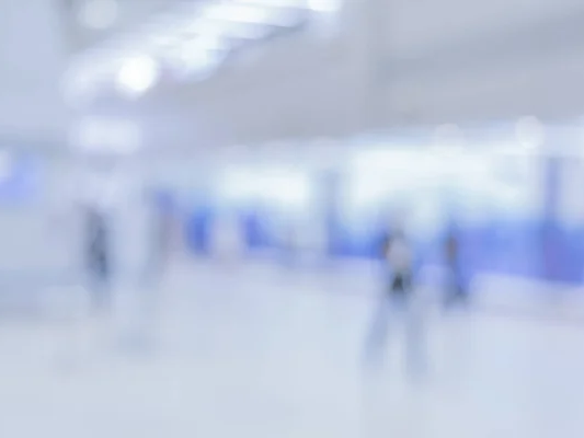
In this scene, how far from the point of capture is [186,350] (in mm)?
9645

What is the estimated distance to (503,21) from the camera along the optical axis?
11013 millimetres

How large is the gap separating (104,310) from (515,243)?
339 inches

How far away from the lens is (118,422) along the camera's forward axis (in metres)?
6.19

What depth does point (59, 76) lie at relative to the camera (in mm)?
14139

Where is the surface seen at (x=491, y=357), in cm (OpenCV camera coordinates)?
(259, 180, 948)

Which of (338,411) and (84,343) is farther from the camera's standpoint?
(84,343)

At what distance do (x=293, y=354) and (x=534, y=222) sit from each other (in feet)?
25.8

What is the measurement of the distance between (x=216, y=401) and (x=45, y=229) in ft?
26.6

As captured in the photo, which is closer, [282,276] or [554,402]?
[554,402]

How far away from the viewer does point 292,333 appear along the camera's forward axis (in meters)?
11.3

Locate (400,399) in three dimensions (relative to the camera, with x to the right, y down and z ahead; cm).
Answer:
(105, 174, 705)

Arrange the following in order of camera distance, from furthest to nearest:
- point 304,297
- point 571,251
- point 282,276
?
point 282,276
point 304,297
point 571,251

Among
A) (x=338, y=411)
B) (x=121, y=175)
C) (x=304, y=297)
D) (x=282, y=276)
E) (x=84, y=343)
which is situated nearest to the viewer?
(x=338, y=411)

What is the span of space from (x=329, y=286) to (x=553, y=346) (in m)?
9.17

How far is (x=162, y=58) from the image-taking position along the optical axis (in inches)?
866

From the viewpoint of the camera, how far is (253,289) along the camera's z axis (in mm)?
18618

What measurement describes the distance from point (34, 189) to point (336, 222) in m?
9.75

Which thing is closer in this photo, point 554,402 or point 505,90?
point 554,402

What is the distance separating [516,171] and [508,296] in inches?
111

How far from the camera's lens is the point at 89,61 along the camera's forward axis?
23.5 meters

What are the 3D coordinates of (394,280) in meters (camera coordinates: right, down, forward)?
(1.18, 0.71, 8.33)

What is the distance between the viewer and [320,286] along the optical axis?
19463mm
